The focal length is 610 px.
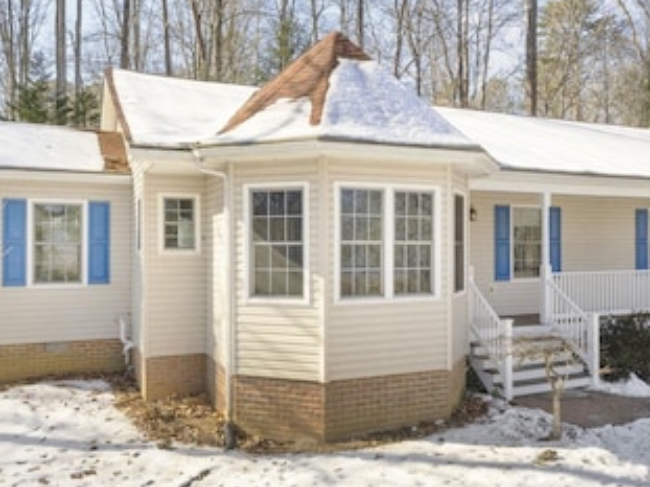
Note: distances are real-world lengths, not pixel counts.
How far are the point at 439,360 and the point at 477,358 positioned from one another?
1.81 meters

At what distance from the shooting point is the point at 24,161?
9.67 metres

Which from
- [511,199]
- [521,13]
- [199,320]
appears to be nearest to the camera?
[199,320]

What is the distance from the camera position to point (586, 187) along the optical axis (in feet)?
34.2

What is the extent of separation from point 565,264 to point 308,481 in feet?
26.7

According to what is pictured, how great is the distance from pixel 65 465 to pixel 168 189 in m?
3.74

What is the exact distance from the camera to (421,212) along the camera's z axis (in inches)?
293

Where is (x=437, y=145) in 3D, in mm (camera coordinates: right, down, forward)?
(1336, -1150, 6928)

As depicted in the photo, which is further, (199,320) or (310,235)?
(199,320)

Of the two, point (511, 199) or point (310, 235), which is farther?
point (511, 199)

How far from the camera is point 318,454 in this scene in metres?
6.86

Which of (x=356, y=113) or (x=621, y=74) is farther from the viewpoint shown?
(x=621, y=74)

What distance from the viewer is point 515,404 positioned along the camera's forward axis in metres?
8.34

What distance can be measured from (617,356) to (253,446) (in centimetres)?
620

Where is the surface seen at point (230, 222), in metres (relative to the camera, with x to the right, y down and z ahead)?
(-1.09, -0.26, 7.51)

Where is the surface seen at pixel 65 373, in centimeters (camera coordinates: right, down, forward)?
(-404, 203, 1032)

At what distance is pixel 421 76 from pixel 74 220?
18.2 metres

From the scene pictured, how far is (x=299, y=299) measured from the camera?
719cm

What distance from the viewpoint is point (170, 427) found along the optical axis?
797cm

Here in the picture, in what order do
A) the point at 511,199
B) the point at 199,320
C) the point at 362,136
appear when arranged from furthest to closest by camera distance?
the point at 511,199
the point at 199,320
the point at 362,136

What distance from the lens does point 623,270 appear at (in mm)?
11491

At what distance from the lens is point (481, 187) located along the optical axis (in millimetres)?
9762

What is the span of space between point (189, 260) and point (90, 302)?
231cm
